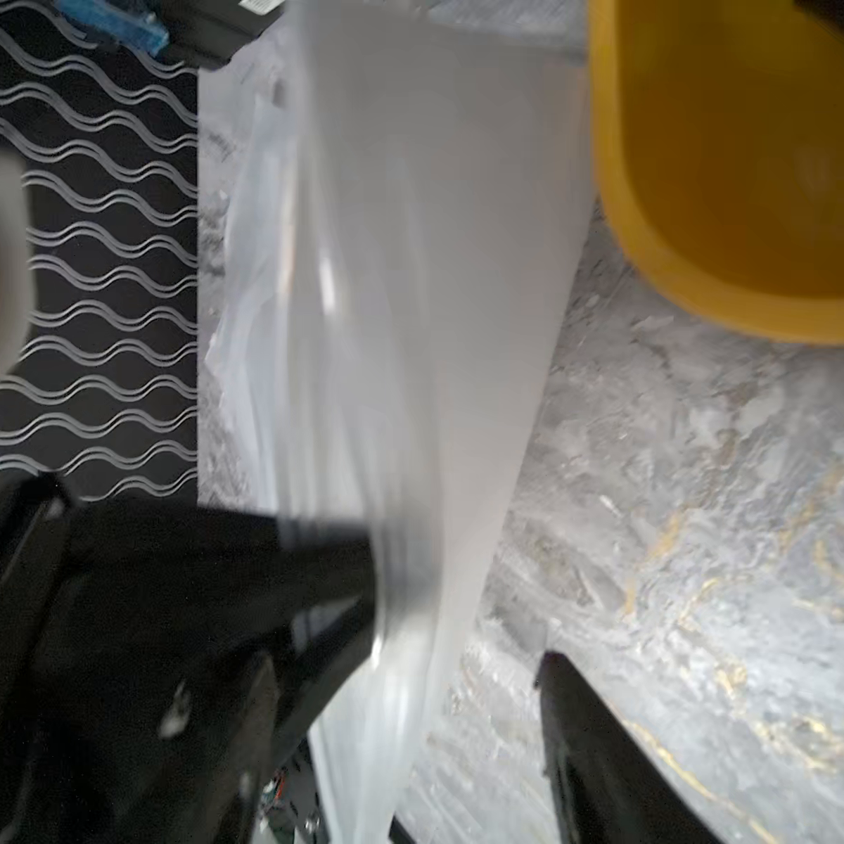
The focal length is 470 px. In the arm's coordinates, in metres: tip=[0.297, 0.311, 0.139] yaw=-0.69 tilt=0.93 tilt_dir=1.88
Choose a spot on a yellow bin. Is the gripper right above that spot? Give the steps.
Yellow bin: pixel (836, 195)
Going straight down, the gripper lands at: (665, 554)
Offset right in the image ~ 0.048 m
Offset up in the image ~ 0.110 m
Image right, in the arm's axes = (cos(yaw), sin(yaw)) = (cos(-0.69), sin(-0.69)) = (0.771, -0.637)
Image up, in the arm's axes = (-sin(yaw), cos(yaw)) = (0.637, 0.771)
Move = offset right * image right + offset up * image up = 0.048 * (0.771, -0.637) + 0.110 * (0.637, 0.771) = (0.107, 0.054) m
Goal = tip + move = (0.297, 0.311) + (0.107, 0.054) = (0.404, 0.365) m
Length of the move = sqrt(0.107**2 + 0.054**2) = 0.120 m
Lined up (within 0.02 m)? 0.120 >= 0.02, so no
